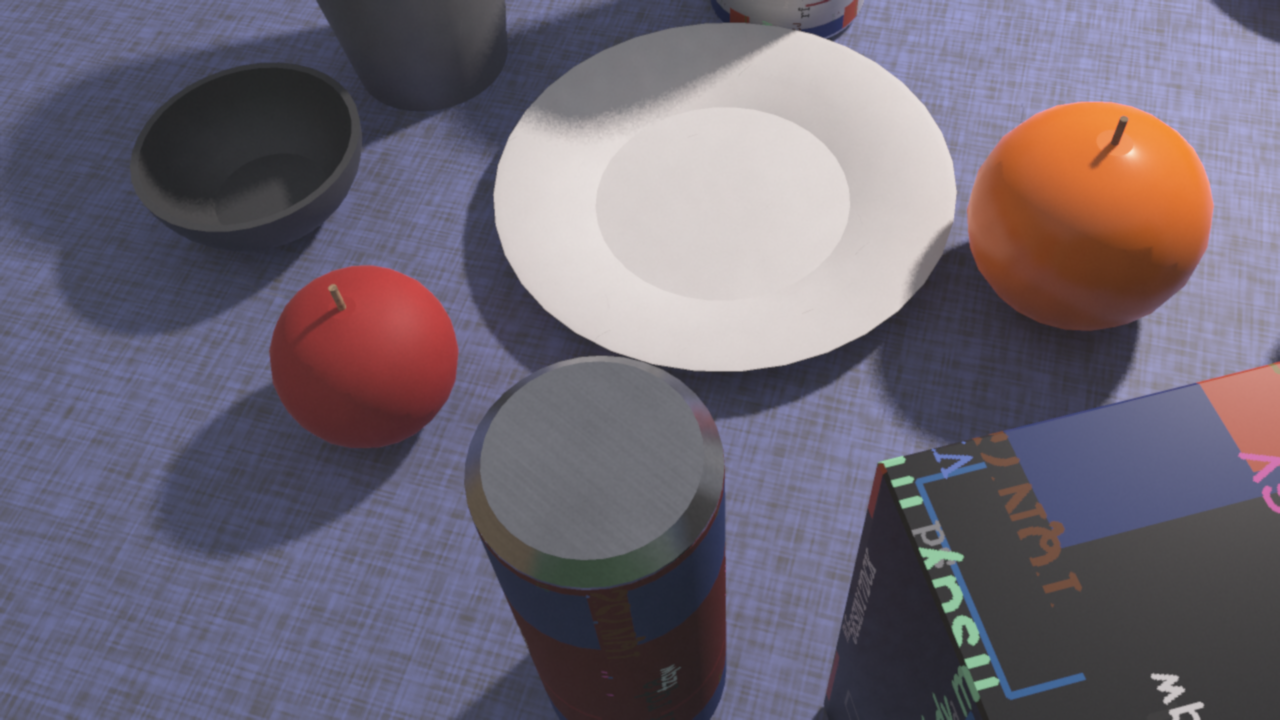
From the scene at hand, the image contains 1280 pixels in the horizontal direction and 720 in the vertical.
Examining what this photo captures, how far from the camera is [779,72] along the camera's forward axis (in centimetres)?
46.2

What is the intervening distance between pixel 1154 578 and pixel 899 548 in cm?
4.2

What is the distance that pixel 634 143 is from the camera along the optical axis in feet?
1.494

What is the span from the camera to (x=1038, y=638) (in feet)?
0.626

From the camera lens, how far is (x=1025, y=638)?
19.1 cm

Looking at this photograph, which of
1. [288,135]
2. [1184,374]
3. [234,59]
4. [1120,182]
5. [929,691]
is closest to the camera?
[929,691]

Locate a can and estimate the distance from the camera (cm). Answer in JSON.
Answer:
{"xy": [608, 536], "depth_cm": 22.2}

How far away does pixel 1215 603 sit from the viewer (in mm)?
192

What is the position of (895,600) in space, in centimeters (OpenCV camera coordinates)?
(4.9, 4.6, 22.2)

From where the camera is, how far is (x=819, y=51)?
0.462 meters

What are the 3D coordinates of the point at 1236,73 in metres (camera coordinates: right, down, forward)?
(0.237, -0.114, 0.460)

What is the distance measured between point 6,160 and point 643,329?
28.5 centimetres

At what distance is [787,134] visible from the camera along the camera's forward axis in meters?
0.453

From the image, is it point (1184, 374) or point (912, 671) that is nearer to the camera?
point (912, 671)

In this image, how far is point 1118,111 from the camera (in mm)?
363

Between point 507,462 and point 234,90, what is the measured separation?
0.288 metres

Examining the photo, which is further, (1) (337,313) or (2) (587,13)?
(2) (587,13)

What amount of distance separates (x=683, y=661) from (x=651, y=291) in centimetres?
17.1
